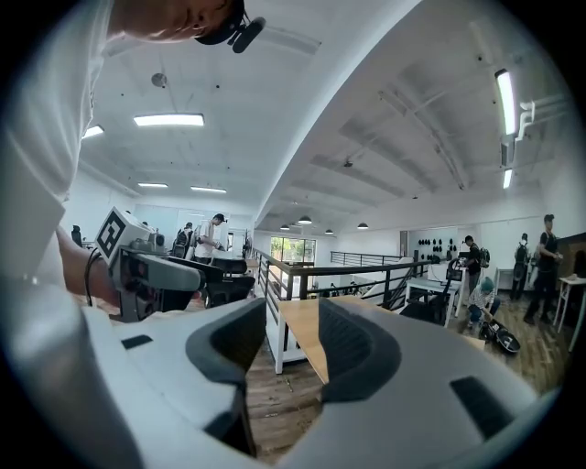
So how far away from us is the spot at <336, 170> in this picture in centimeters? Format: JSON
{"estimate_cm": 404}
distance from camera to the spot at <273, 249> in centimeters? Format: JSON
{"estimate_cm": 670}
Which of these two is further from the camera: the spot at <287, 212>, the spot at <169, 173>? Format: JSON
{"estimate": "spot at <287, 212>"}
